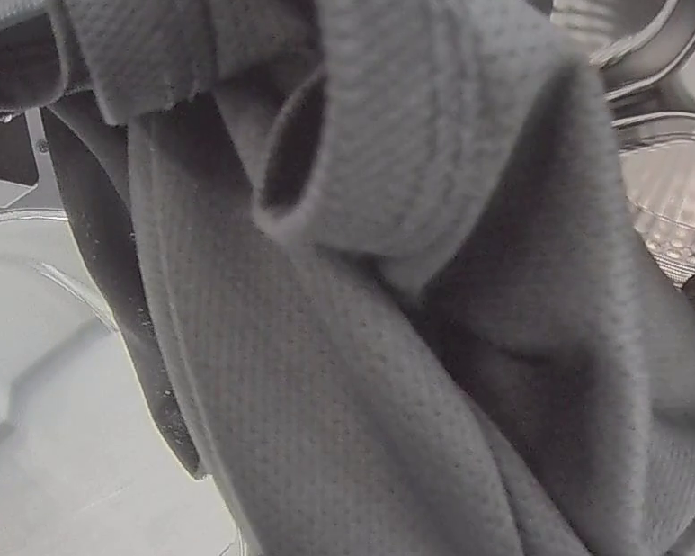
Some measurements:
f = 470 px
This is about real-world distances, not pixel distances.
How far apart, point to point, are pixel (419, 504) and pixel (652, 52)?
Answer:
Around 45.3 centimeters.
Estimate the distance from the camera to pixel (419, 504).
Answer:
Around 6.1 centimeters.
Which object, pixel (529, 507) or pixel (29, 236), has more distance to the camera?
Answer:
Pixel (29, 236).
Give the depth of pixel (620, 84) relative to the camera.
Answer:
Around 38.6 centimeters.
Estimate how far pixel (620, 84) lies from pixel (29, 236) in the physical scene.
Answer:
Around 49.5 centimeters.
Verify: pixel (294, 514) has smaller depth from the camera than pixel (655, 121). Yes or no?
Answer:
Yes.
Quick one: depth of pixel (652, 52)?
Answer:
Around 34.2 centimeters.
